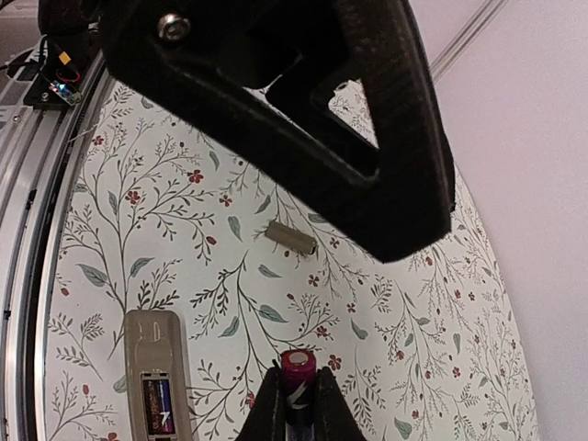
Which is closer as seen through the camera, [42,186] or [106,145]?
[42,186]

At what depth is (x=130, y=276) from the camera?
0.258m

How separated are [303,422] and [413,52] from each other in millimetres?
96

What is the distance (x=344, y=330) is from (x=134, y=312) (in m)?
0.214

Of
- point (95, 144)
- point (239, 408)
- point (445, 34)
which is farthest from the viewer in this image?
point (445, 34)

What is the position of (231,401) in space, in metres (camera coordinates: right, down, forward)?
(-0.056, 0.161, 0.239)

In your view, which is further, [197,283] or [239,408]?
[197,283]

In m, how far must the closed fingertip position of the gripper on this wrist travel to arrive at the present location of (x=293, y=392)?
0.013

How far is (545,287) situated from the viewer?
1.466ft

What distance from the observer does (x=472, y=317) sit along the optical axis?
1.402 feet

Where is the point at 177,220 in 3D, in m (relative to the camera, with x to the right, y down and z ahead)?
(-0.121, 0.003, 0.308)

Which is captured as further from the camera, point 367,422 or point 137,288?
point 367,422

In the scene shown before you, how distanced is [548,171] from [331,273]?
47.7 cm

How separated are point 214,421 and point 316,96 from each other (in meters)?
0.258

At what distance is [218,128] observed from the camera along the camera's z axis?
5.7 cm

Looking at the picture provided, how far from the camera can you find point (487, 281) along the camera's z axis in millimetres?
491

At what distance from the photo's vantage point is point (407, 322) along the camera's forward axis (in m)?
0.366

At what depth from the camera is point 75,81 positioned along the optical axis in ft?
1.059

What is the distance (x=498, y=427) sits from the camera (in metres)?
0.336

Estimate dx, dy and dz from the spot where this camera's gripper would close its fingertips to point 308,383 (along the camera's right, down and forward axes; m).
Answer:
(0.002, -0.005, -0.012)

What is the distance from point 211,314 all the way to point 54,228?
178 millimetres

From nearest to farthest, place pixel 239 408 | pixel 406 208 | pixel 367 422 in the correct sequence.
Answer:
pixel 406 208 → pixel 239 408 → pixel 367 422

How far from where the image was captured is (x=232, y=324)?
279mm

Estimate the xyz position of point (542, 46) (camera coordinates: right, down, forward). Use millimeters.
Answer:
(515, -358, 442)

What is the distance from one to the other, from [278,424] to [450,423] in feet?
1.257

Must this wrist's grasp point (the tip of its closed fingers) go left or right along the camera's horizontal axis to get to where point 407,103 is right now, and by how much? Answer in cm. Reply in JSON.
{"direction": "right", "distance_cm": 1.6}

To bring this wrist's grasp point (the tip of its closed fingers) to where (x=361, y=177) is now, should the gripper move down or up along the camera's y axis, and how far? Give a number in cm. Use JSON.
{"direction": "up", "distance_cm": 5.9}
